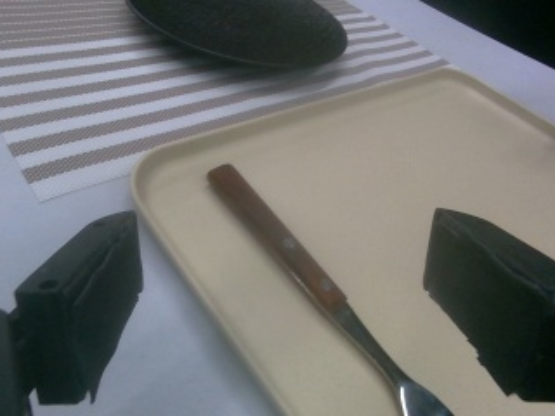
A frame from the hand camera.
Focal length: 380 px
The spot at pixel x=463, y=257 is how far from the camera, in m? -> 0.085
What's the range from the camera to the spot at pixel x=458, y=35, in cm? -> 53.3
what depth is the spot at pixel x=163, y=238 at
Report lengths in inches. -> 6.6
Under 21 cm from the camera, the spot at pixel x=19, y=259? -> yes
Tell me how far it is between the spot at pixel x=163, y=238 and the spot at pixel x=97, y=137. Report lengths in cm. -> 8.9
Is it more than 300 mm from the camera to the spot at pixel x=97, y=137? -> no
